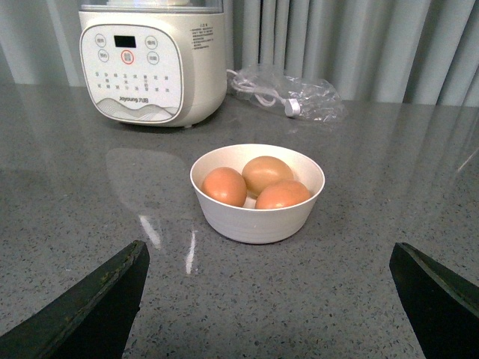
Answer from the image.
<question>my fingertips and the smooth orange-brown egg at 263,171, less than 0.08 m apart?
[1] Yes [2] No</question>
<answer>2</answer>
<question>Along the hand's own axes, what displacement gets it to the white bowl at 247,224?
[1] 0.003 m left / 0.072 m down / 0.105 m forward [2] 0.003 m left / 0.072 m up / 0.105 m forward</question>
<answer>1</answer>
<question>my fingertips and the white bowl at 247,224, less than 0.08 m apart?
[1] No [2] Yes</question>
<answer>1</answer>
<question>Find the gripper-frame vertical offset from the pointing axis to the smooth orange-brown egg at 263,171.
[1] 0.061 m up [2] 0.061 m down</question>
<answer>2</answer>
